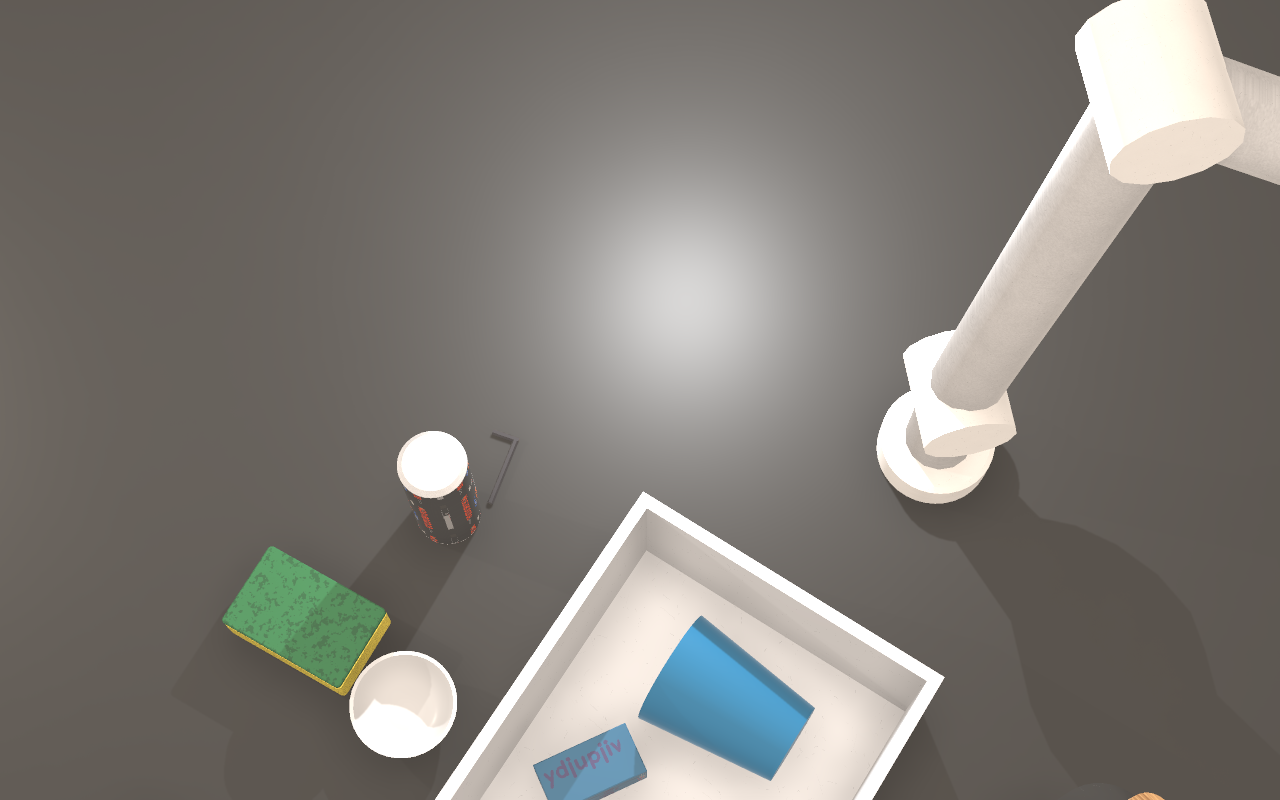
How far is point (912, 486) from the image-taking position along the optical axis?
4.776ft

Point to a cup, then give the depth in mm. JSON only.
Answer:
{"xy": [726, 702], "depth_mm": 1338}

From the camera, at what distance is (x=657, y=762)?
1.407m

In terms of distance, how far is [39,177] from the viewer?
158.8 centimetres

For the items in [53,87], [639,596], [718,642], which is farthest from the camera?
[53,87]

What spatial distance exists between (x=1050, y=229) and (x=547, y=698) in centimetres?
57.9

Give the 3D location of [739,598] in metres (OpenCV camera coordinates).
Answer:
(0.078, 0.156, 1.423)

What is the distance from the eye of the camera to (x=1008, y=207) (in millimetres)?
1577

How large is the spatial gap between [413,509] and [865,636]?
362mm

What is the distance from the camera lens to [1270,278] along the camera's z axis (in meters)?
1.553

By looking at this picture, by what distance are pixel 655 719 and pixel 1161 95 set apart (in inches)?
25.34

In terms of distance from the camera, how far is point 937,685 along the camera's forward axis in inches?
51.57

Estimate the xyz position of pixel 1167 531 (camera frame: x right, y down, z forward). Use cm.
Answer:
(43.0, 10.7, 147.5)

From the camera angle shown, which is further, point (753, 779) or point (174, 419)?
point (174, 419)

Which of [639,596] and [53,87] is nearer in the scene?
[639,596]

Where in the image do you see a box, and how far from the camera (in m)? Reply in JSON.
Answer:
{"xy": [592, 767], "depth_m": 1.372}

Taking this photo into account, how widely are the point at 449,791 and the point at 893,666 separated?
33.5cm

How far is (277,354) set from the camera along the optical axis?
5.018 ft

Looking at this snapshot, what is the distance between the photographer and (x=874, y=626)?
56.98 inches
